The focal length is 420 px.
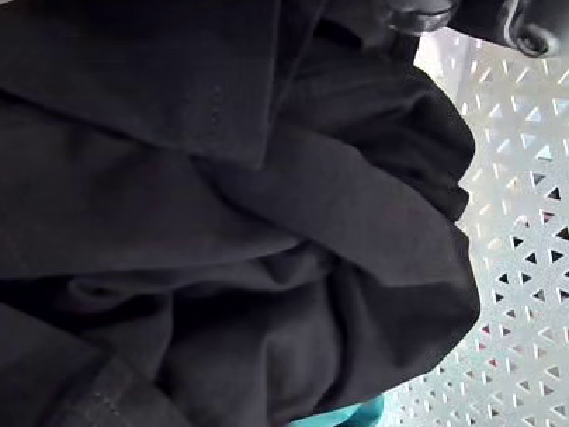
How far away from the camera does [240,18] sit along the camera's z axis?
0.09m

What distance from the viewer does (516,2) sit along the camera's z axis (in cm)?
6.3

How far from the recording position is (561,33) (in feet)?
0.20

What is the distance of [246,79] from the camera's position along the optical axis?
85 millimetres

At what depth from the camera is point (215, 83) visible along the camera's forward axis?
0.279 ft
